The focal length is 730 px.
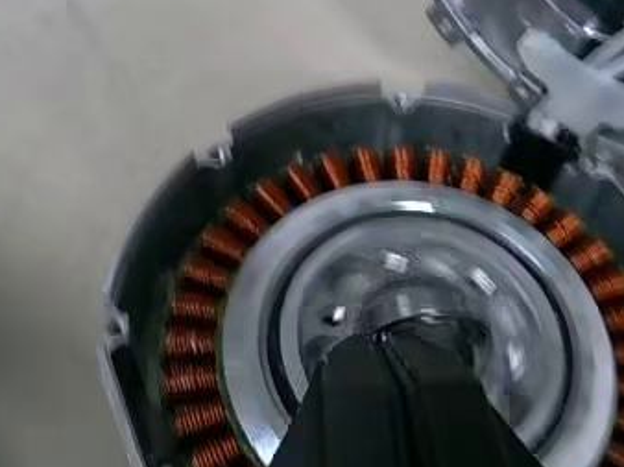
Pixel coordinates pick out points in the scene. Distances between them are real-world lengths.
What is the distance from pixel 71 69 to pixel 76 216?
0.04m

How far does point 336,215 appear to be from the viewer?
123 millimetres

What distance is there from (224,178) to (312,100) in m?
0.02

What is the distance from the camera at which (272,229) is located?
12.1 cm

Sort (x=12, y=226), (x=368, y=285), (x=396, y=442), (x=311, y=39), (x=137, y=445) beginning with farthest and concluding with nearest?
1. (x=311, y=39)
2. (x=12, y=226)
3. (x=368, y=285)
4. (x=137, y=445)
5. (x=396, y=442)

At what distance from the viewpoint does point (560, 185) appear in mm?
132

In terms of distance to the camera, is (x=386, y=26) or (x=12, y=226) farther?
(x=386, y=26)

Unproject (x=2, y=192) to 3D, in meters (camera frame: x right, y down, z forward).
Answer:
(-0.063, -0.008, 0.147)

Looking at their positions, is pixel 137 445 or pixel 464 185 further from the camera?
pixel 464 185

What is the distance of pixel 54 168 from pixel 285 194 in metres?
0.06

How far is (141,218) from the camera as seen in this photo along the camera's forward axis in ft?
0.37

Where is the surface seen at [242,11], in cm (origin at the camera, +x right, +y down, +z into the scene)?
(-1.7, -5.3, 18.0)

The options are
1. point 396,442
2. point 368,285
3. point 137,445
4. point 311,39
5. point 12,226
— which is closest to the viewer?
point 396,442

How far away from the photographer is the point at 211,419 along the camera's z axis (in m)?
0.10

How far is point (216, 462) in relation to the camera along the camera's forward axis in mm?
100

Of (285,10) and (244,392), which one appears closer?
(244,392)

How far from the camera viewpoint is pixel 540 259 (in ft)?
0.40

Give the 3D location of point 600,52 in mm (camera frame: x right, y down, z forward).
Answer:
(43, -27, 112)

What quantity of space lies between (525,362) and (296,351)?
3.5cm

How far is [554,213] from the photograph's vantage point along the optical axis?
0.13 metres

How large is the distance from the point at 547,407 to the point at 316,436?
0.05 m

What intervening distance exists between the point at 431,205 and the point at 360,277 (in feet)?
0.06

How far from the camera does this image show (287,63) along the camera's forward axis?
6.76 inches
